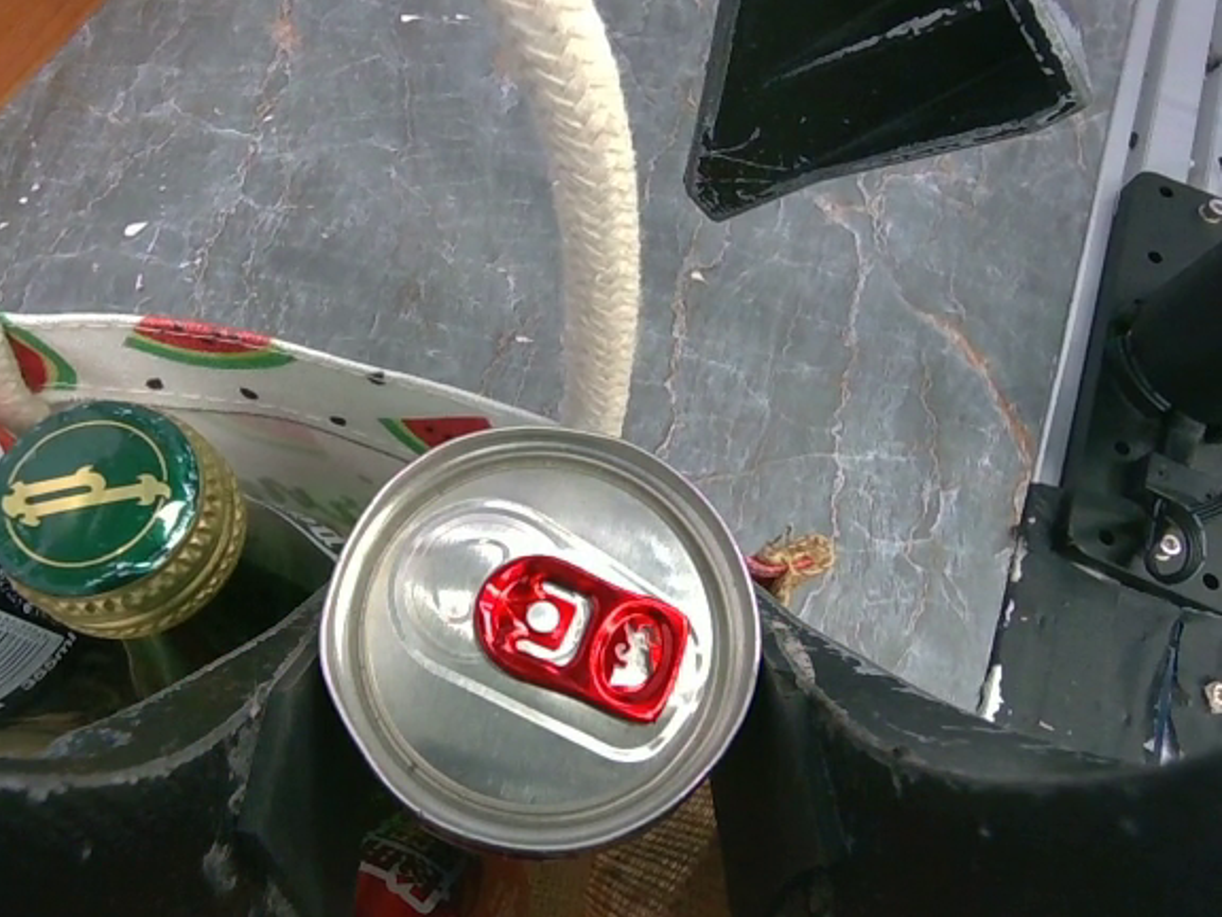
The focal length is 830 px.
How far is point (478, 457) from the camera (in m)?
0.106
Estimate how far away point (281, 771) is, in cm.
8.3
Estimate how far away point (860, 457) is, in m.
0.318
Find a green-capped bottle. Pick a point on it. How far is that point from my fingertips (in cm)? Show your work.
Where the fingertips would meet: at (542, 577), depth ≈ 14.9 cm
Green-capped bottle: at (115, 516), depth ≈ 9.6 cm
Forward = object depth − fingertip depth = 9.6 − 14.9 = -5.3 cm
Right of the fingertips ≈ -4.9 cm
Down from the fingertips ≈ -1.4 cm
Straight-line distance = √(forward² + right² + down²) = √((-5.3)² + (-4.9)² + (-1.4)²) = 7.4 cm
